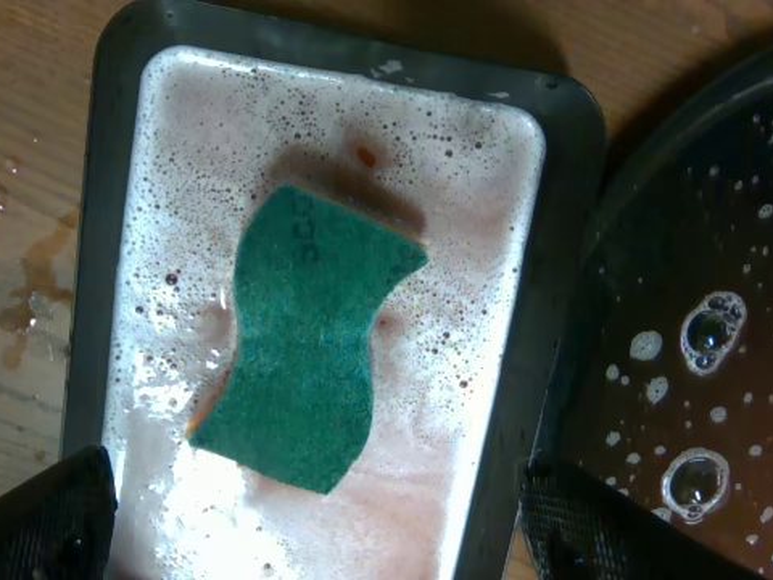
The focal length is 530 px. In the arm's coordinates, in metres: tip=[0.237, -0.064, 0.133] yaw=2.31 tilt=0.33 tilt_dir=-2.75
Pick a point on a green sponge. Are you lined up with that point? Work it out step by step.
Green sponge: at (308, 337)
Going straight down, the gripper lands at: (283, 331)
Gap right in the picture ≈ 0.011 m
Gap up in the picture ≈ -0.003 m
Picture right, in the arm's axes = (cos(yaw), sin(yaw)) = (cos(2.31), sin(2.31)) = (-0.674, 0.739)
Picture up, in the arm's axes = (-sin(yaw), cos(yaw)) = (-0.739, -0.674)
Move = gap right × picture right + gap up × picture up = 0.011 × (-0.674, 0.739) + (-0.003) × (-0.739, -0.674) = (-0.005, 0.010) m
New position = tip + move = (0.237, -0.064) + (-0.005, 0.010) = (0.232, -0.054) m
Length of the move = √((-0.005)² + 0.010²) = 0.011 m
Lined up (within 0.02 m)? 0.011 < 0.02, so yes
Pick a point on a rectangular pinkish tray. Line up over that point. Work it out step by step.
Rectangular pinkish tray: at (103, 242)
Going straight down, the gripper lands at: (283, 331)
Gap right in the picture ≈ -0.072 m
Gap up in the picture ≈ 0.034 m
Picture right, in the arm's axes = (cos(yaw), sin(yaw)) = (cos(2.31), sin(2.31)) = (-0.674, 0.739)
Picture up, in the arm's axes = (-sin(yaw), cos(yaw)) = (-0.739, -0.674)
Move = gap right × picture right + gap up × picture up = -0.072 × (-0.674, 0.739) + 0.034 × (-0.739, -0.674) = (0.023, -0.076) m
New position = tip + move = (0.237, -0.064) + (0.023, -0.076) = (0.260, -0.140) m
Length of the move = √(0.023² + (-0.076)²) = 0.079 m
Lined up before moving (within 0.02 m)? 0.079 ≥ 0.02, so no
